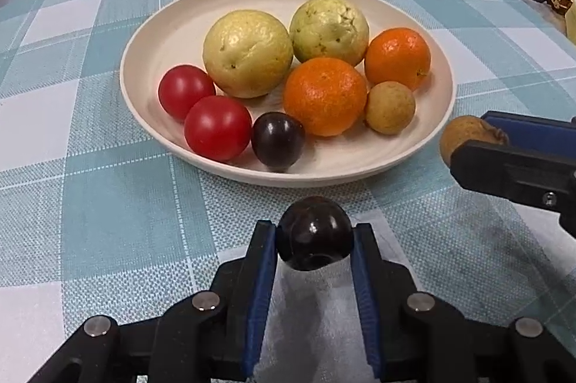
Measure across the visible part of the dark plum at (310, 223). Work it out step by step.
Physical span ~ 2.4 cm
Edge pixels: (302, 199), (324, 265)
Apparent span = sqrt((324 - 302)**2 + (265 - 199)**2) = 70 px
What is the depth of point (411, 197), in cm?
17.2
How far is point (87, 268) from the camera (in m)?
0.127
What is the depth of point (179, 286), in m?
0.130
